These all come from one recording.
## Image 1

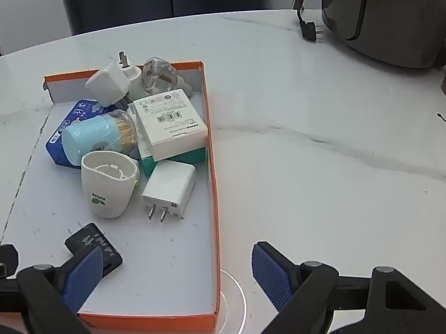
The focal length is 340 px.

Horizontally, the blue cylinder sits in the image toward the left.
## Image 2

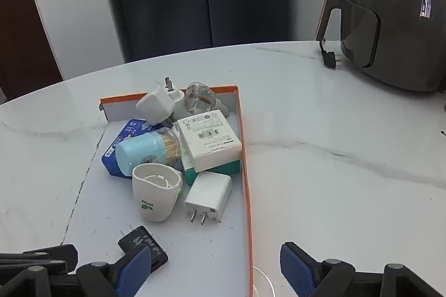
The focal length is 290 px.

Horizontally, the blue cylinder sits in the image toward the left.
